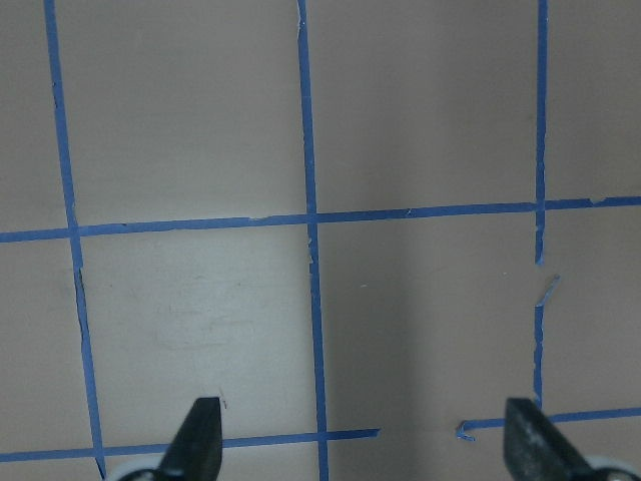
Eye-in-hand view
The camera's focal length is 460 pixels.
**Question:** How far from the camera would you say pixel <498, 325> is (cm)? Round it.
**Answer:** Looks like 50 cm.

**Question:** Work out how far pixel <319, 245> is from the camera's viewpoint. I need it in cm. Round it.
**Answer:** Roughly 48 cm.

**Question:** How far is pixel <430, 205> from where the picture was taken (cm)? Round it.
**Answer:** About 48 cm.

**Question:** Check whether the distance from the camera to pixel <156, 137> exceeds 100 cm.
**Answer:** no

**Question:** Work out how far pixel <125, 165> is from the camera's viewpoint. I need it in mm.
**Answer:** It's about 463 mm away.

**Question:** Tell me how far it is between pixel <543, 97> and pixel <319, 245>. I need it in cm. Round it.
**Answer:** Just about 28 cm.

